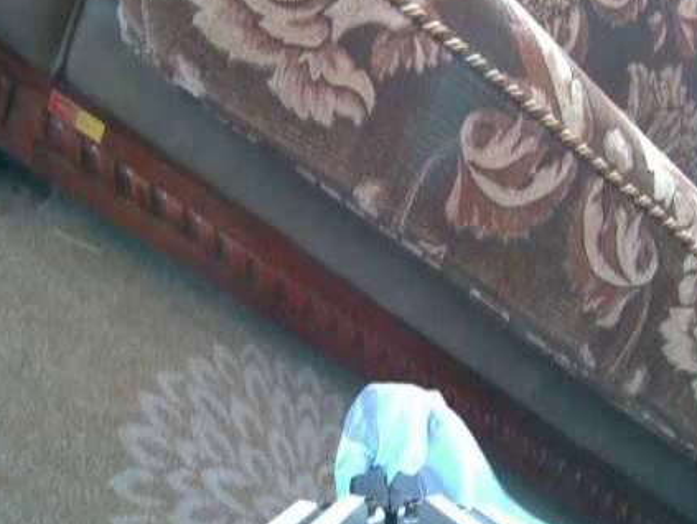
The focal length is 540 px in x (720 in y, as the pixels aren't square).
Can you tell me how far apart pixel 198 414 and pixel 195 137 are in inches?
9.53

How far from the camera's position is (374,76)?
1.672 feet

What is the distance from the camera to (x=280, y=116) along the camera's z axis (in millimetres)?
513

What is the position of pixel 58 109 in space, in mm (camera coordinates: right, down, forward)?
(-303, -119, 574)

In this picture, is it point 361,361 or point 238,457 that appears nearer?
point 238,457

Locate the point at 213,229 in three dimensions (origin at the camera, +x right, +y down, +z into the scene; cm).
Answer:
(-15.8, -2.8, 63.8)

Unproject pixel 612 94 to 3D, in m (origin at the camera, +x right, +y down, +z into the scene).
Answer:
(0.563, -0.266, 1.147)

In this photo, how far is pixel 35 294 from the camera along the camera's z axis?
60.5 cm

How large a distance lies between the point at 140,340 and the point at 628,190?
0.58m

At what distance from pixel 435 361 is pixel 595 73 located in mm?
694

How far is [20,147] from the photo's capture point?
0.58 metres

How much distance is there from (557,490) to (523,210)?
447 millimetres

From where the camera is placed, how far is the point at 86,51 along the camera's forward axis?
568 mm

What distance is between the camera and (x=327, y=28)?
0.49m

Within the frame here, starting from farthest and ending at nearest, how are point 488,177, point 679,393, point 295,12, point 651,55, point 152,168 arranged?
point 651,55
point 679,393
point 152,168
point 488,177
point 295,12

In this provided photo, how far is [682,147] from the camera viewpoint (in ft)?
4.03

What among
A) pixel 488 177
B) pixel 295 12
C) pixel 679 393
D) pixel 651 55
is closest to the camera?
pixel 295 12

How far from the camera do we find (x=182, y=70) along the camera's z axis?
0.50 m

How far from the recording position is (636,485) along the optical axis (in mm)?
876

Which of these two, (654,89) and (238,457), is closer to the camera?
(238,457)

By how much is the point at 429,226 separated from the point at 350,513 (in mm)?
436

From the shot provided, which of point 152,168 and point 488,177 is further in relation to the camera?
point 152,168

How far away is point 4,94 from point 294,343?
1.446ft
